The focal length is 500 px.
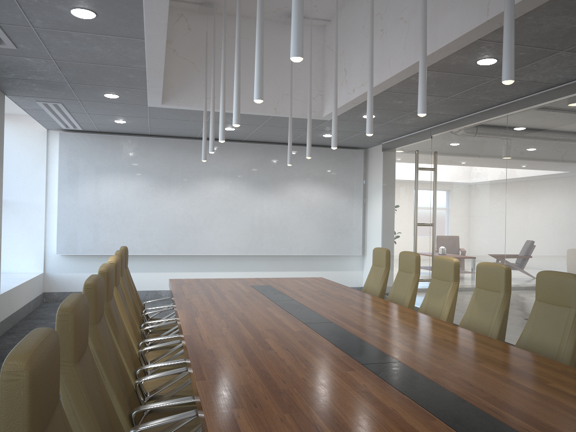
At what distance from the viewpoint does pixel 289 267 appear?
37.6 ft

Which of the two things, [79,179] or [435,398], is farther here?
[79,179]

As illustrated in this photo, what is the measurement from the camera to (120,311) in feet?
14.4

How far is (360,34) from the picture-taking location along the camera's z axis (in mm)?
6842

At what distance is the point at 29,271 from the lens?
32.8 feet

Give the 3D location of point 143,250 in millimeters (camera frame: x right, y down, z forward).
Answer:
(-3028, 711, 10429)

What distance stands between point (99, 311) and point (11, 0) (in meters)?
2.80

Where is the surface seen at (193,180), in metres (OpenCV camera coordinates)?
(-2.03, -0.77, 10.70)

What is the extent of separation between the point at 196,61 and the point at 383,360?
6.02 metres

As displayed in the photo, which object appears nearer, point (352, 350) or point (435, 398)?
point (435, 398)

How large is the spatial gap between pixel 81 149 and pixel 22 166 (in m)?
1.19

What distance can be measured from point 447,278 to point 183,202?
21.8 feet

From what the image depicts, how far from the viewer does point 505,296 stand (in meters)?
4.53

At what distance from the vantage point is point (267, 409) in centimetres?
231

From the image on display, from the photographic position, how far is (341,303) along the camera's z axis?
17.4ft

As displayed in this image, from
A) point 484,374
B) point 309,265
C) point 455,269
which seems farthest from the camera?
point 309,265

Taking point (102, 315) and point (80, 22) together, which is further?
point (80, 22)

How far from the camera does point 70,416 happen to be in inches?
80.5

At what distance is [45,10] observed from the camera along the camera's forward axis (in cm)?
423

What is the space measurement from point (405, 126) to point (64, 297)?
756 centimetres

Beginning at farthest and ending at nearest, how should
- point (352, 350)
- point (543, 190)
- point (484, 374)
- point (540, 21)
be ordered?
point (543, 190) > point (540, 21) > point (352, 350) > point (484, 374)

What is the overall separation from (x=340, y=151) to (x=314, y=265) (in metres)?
2.71

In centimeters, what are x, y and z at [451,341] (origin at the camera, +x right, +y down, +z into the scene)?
(122, 93, 372)
